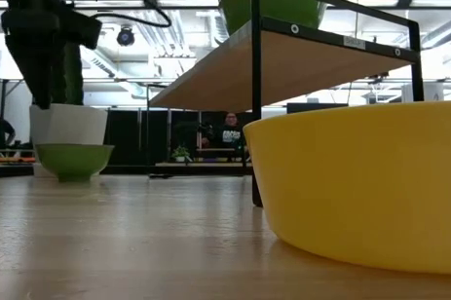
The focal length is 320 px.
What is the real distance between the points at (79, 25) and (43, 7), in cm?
8.0
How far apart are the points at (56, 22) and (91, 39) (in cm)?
9.5
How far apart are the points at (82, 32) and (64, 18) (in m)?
0.027
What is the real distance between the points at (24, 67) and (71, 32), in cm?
8.0
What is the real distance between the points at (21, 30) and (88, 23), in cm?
8.4
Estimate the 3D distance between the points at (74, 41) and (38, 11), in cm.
12.1
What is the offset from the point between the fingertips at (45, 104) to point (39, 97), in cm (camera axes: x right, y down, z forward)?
0.0, -0.8, -1.4
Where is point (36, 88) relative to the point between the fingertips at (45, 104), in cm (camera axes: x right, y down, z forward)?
-0.2, -2.0, -1.8
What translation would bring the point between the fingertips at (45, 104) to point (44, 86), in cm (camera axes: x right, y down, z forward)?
0.6, -2.3, -1.4
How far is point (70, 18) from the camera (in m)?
0.427
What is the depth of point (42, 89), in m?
0.412
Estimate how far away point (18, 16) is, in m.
0.341
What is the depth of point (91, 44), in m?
0.470
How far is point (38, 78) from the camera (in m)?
0.408
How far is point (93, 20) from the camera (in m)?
0.441
